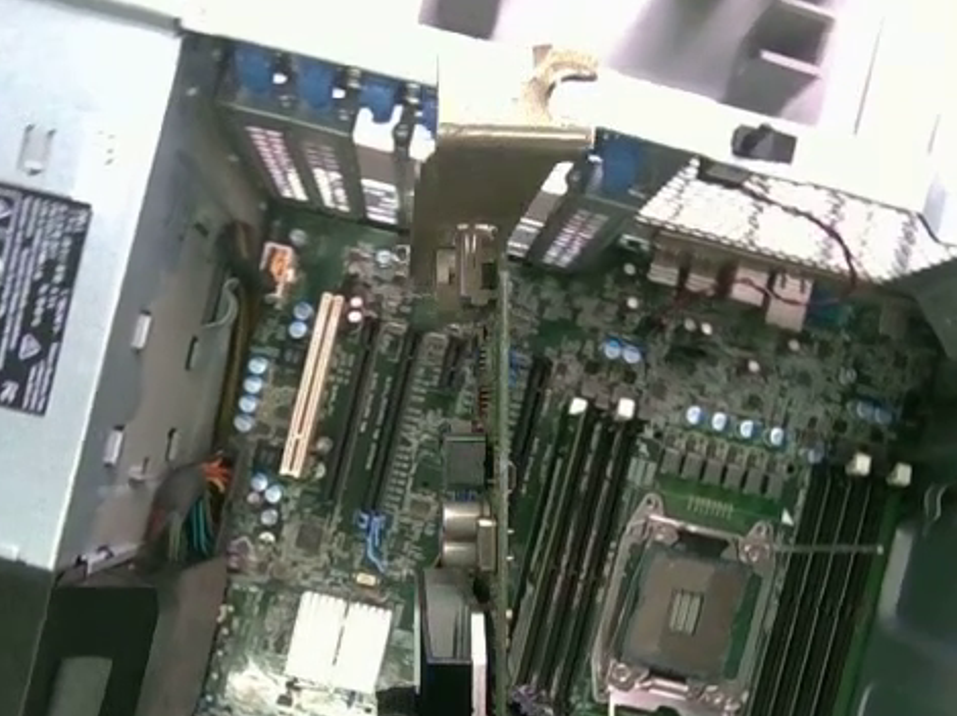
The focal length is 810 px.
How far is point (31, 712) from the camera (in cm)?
23.8
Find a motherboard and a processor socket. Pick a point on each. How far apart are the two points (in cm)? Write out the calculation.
Motherboard: at (711, 478), depth ≈ 38.0 cm
Processor socket: at (688, 594), depth ≈ 38.0 cm
Gap in the image plane ≈ 5.6 cm
Depth gap = 38.0 - 38.0 = 0.0 cm
Total distance = √(gap in the image plane² + depth gap²) = √(5.6² + 0.0²) = 5.6 cm
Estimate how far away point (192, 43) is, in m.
0.240
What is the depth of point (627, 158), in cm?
25.6
